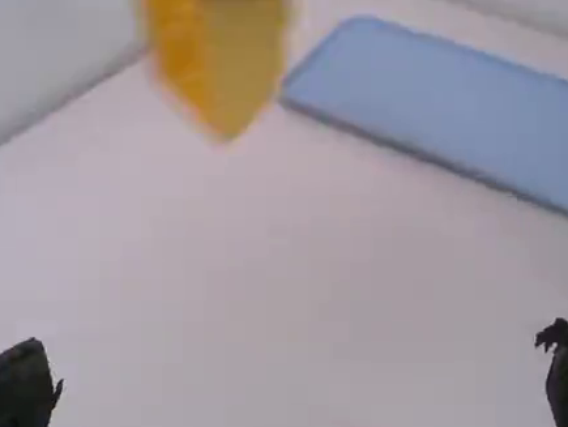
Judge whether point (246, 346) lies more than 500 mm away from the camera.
No.
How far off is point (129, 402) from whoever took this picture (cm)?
About 33.7 cm.
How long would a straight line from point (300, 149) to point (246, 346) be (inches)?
About 9.2 in.
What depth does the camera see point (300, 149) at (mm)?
About 535 mm.
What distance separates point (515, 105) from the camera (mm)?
About 636 mm.
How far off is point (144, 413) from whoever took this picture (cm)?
About 33.4 cm.
